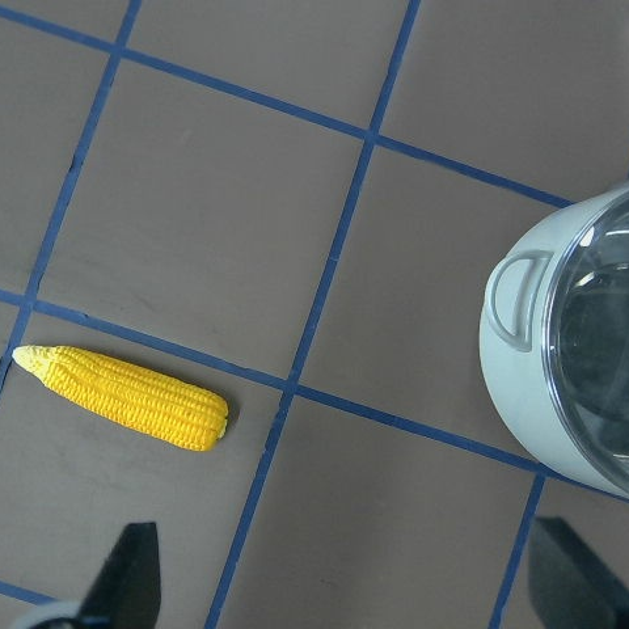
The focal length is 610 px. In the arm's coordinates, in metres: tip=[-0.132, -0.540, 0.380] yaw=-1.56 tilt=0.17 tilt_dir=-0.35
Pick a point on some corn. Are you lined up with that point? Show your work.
Corn: pixel (181, 413)
Spot straight below the gripper: (280, 404)
Gap right in the picture ~ -0.081 m
Gap up in the picture ~ -0.001 m
Picture right, in the arm's axes = (cos(yaw), sin(yaw)) = (cos(-1.56), sin(-1.56)) = (0.011, -1.000)
Picture up, in the arm's axes = (-sin(yaw), cos(yaw)) = (1.000, 0.011)
Move = gap right * picture right + gap up * picture up = -0.081 * (0.011, -1.000) + (-0.001) * (1.000, 0.011) = (-0.002, 0.081) m
New position = tip + move = (-0.132, -0.540) + (-0.002, 0.081) = (-0.134, -0.459) m
Distance to move = sqrt((-0.002)**2 + 0.081**2) = 0.081 m
Lined up (within 0.02 m)? 0.081 >= 0.02, so no
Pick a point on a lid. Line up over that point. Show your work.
Lid: pixel (627, 294)
Spot straight below the gripper: (280, 404)
Gap right in the picture ~ 0.291 m
Gap up in the picture ~ 0.093 m
Picture right, in the arm's axes = (cos(yaw), sin(yaw)) = (cos(-1.56), sin(-1.56)) = (0.011, -1.000)
Picture up, in the arm's axes = (-sin(yaw), cos(yaw)) = (1.000, 0.011)
Move = gap right * picture right + gap up * picture up = 0.291 * (0.011, -1.000) + 0.093 * (1.000, 0.011) = (0.096, -0.290) m
New position = tip + move = (-0.132, -0.540) + (0.096, -0.290) = (-0.036, -0.830) m
Distance to move = sqrt(0.096**2 + (-0.290)**2) = 0.305 m
Lined up before moving (within 0.02 m)? 0.305 >= 0.02, so no
